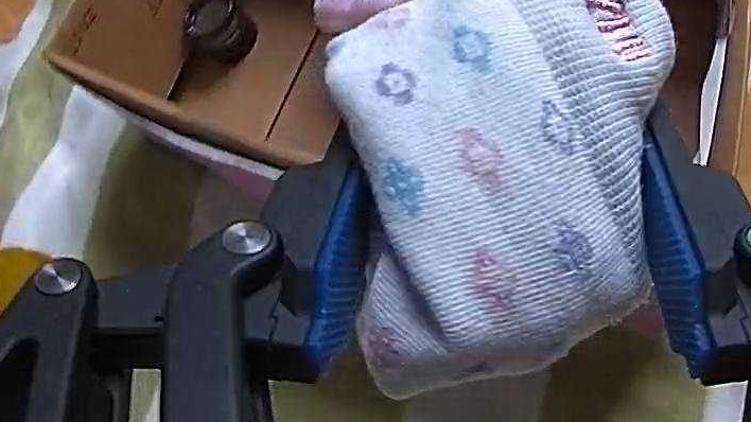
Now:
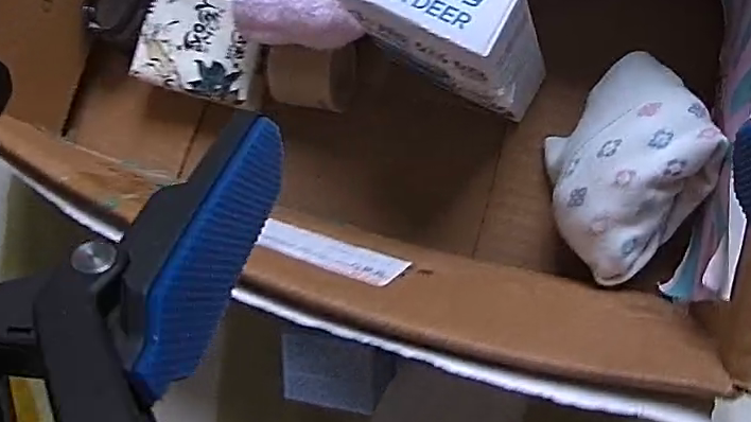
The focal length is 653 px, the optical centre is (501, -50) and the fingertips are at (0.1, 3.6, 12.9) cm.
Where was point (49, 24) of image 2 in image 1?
[154, 27]
